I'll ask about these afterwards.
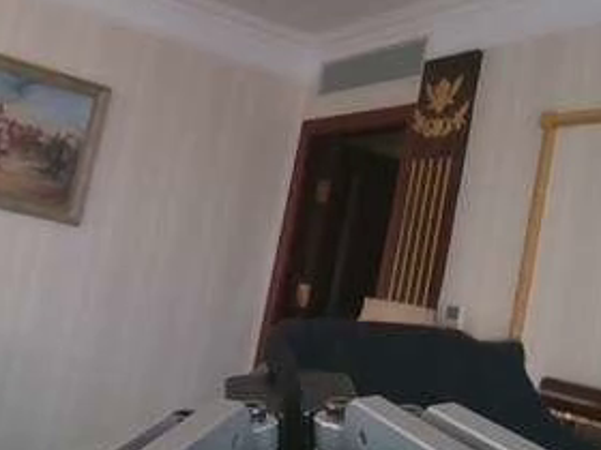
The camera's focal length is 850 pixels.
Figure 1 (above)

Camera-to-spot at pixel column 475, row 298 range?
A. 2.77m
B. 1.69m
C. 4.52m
A

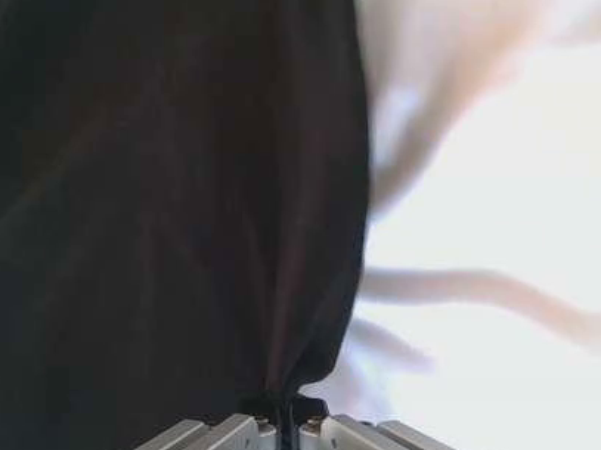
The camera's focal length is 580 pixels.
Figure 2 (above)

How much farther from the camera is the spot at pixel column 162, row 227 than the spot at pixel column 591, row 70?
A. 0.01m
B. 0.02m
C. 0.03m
C

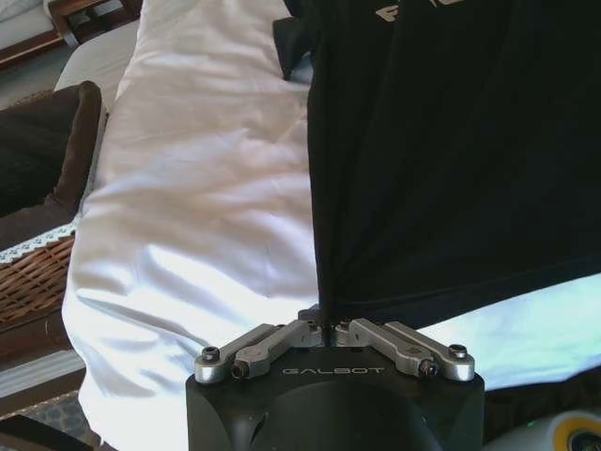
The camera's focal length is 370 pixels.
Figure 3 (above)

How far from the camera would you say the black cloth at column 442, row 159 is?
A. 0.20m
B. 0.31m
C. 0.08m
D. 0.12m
B

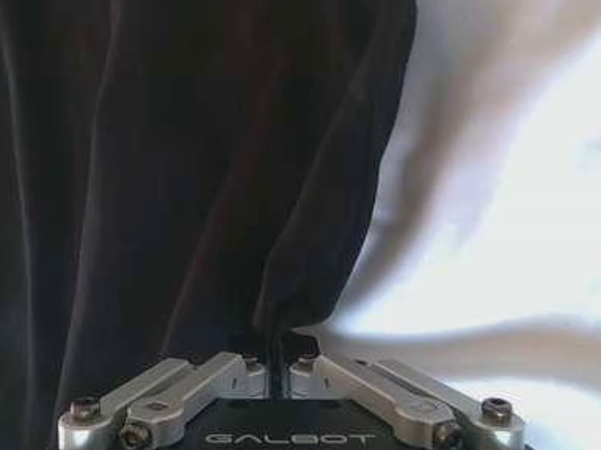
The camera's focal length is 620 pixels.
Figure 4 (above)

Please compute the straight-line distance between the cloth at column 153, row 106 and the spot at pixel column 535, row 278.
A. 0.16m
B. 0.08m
A

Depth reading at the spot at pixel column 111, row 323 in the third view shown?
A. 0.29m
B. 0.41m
A

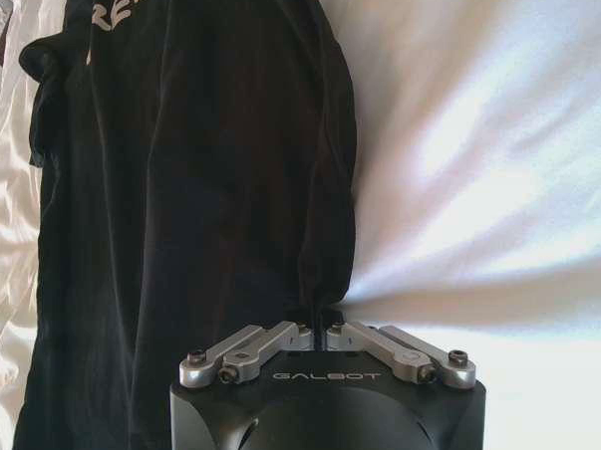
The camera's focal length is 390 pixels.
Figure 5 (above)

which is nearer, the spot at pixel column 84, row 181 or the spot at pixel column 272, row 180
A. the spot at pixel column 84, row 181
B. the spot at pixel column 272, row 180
B

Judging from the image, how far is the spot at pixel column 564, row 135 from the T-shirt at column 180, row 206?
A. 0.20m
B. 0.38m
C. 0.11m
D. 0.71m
A

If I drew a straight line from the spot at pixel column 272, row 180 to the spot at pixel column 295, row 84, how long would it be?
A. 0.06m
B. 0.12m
A

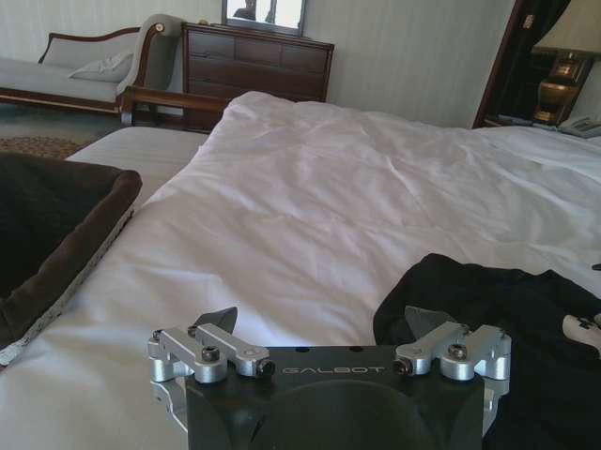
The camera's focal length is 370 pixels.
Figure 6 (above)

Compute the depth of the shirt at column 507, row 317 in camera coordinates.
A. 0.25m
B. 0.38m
B

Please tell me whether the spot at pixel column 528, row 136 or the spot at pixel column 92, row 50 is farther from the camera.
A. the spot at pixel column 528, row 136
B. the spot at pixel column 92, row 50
B

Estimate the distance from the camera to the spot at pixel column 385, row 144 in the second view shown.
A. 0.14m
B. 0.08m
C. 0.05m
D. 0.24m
D

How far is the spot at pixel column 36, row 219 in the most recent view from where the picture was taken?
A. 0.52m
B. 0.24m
A

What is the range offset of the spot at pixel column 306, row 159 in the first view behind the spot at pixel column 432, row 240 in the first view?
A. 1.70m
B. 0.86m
B

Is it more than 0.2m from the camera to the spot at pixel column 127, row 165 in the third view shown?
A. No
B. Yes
B

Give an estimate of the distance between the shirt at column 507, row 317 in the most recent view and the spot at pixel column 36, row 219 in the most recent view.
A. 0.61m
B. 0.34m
A

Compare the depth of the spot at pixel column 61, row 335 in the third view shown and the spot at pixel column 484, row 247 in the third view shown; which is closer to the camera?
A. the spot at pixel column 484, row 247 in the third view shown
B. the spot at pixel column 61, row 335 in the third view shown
A

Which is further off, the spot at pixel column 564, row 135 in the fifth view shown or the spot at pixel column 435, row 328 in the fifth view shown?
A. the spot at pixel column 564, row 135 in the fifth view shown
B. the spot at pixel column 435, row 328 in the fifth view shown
B

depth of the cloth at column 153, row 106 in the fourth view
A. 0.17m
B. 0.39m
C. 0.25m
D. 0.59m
C

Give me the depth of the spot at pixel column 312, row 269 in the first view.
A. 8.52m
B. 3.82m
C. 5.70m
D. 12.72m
B

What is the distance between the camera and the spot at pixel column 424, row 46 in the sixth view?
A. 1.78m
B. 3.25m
B

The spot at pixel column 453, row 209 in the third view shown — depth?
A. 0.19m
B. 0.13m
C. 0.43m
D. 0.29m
D

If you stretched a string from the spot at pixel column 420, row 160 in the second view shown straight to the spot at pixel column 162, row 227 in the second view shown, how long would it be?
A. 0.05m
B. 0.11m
B

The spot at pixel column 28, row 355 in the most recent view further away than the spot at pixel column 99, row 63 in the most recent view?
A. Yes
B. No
B

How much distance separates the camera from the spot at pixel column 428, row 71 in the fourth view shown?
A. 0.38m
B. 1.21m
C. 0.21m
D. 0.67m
C

